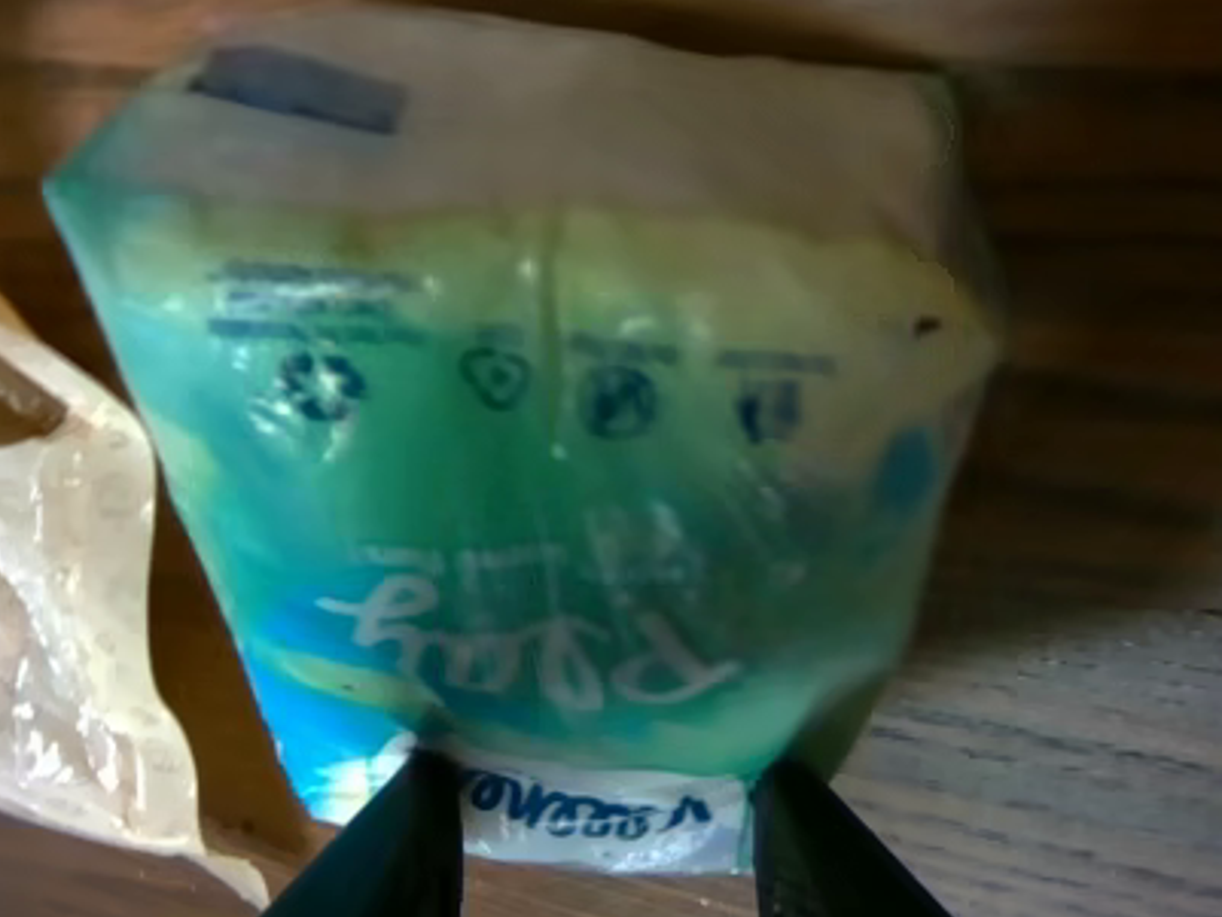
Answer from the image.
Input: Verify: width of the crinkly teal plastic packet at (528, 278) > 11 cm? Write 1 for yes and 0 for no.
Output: 0
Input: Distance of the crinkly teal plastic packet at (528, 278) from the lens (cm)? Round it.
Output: 6
